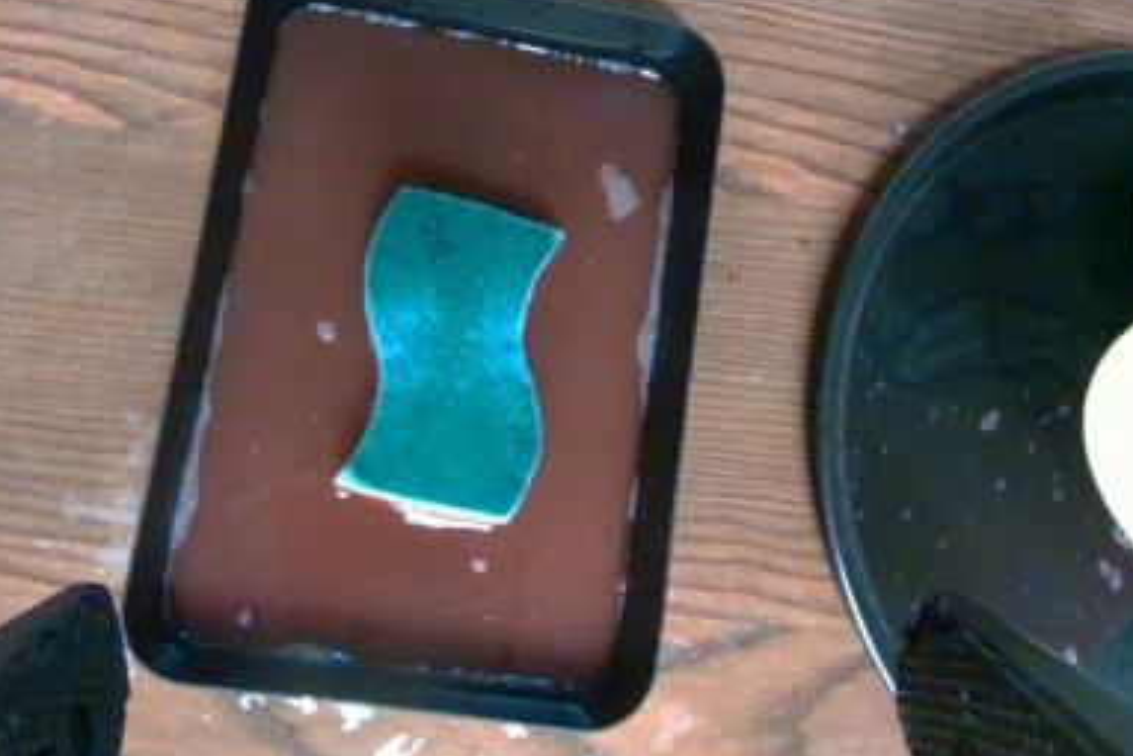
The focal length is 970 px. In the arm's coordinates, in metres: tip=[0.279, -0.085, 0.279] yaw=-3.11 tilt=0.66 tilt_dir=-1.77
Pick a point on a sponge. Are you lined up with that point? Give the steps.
Sponge: at (443, 461)
Spot straight below the gripper: (379, 516)
Error right in the image ~ 0.022 m
Error up in the image ~ 0.021 m
Image right, in the arm's axes = (cos(yaw), sin(yaw)) = (cos(-3.11), sin(-3.11)) = (-1.000, -0.032)
Image up, in the arm's axes = (-sin(yaw), cos(yaw)) = (0.032, -1.000)
Move = error right * image right + error up * image up = 0.022 * (-1.000, -0.032) + 0.021 * (0.032, -1.000) = (-0.021, -0.022) m
New position = tip + move = (0.279, -0.085) + (-0.021, -0.022) = (0.258, -0.107) m
Length of the move = sqrt((-0.021)**2 + (-0.022)**2) = 0.030 m
Lined up (within 0.02 m)? 0.030 >= 0.02, so no
